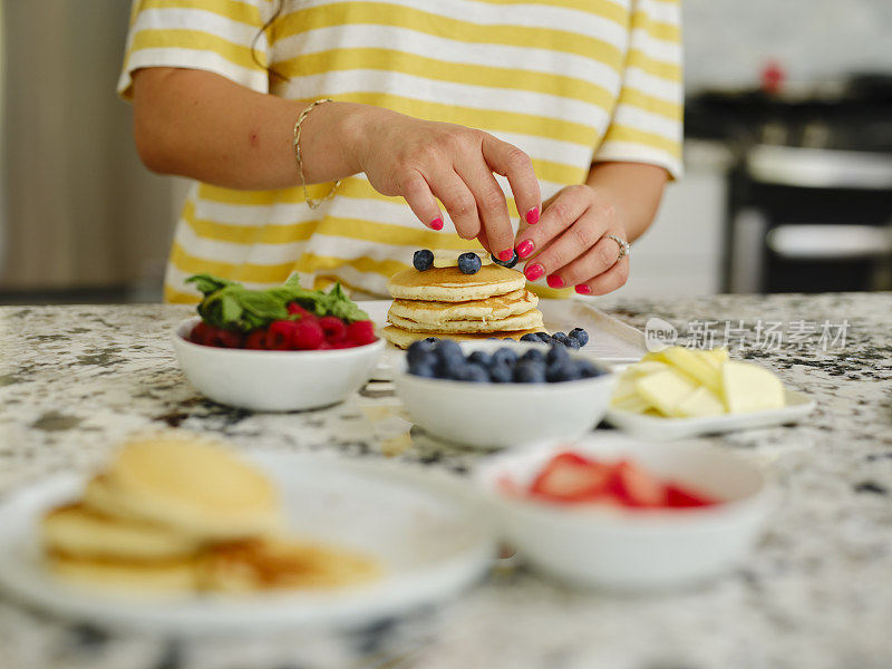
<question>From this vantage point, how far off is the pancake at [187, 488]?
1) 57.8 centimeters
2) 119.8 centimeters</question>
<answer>1)</answer>
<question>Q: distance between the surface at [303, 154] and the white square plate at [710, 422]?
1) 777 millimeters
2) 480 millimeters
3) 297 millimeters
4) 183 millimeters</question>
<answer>2)</answer>
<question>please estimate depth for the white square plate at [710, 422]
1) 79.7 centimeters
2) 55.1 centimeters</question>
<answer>1)</answer>
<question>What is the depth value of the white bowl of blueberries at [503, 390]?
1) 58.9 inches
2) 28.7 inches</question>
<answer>2)</answer>
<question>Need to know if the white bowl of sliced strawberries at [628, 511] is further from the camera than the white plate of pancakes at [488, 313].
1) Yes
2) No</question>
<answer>2)</answer>
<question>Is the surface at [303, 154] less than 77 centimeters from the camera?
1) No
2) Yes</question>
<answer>1)</answer>
